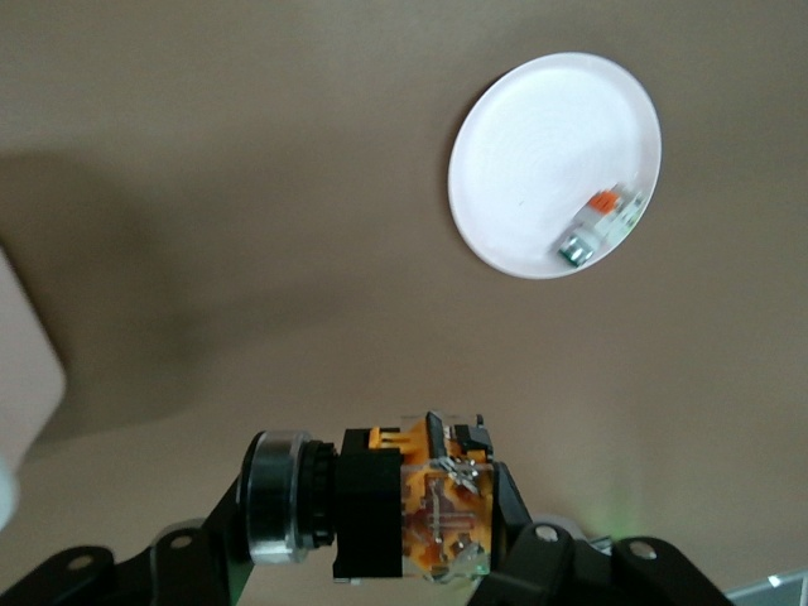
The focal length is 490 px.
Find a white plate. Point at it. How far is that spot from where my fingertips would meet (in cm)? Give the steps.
Where the fingertips would meet: pixel (374, 482), depth: about 16.4 cm
White plate: pixel (564, 129), depth: about 41.0 cm
Forward = object depth - fingertip depth = 41.0 - 16.4 = 24.6 cm
Right of the fingertips: about 14.4 cm
Down from the fingertips: about -20.8 cm
Total distance = sqrt(forward^2 + right^2 + down^2) = sqrt(24.6^2 + 14.4^2 + (-20.8)^2) = 35.3 cm
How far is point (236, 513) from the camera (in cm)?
12.6
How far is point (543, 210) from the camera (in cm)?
43.7
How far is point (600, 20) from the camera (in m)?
0.381
